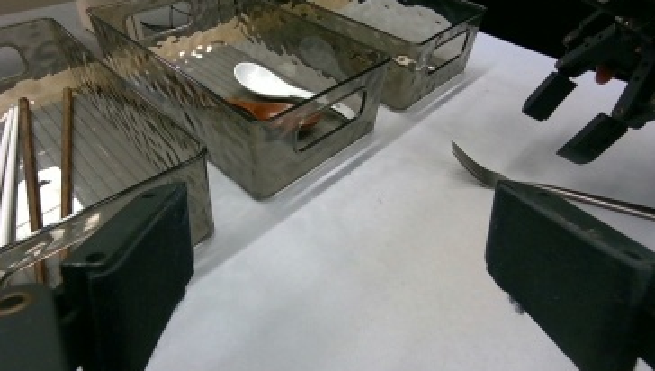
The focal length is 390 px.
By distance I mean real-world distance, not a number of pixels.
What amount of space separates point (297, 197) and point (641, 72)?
249 millimetres

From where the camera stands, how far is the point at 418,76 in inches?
15.45

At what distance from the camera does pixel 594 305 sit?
0.07m

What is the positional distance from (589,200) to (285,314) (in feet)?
0.90

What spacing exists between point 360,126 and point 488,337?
0.646 feet

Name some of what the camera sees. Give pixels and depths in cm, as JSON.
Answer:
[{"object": "white spoon", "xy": [274, 83], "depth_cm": 40.1}]

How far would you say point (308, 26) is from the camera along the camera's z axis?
38.2cm

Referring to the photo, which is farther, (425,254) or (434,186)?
(434,186)

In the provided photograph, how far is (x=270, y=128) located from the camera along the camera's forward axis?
262 mm

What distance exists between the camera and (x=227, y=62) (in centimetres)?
45.6

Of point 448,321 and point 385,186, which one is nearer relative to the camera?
point 448,321

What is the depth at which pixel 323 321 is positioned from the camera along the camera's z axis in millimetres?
241

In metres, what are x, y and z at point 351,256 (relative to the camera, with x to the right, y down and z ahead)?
(0.017, 0.050, 0.277)

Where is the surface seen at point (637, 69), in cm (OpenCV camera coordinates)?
(20.6, -7.8, 26.6)

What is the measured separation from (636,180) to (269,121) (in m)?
0.34

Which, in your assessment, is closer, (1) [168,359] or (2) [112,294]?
(2) [112,294]

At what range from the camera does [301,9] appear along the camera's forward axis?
0.43 m

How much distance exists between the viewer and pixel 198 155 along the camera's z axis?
0.736ft
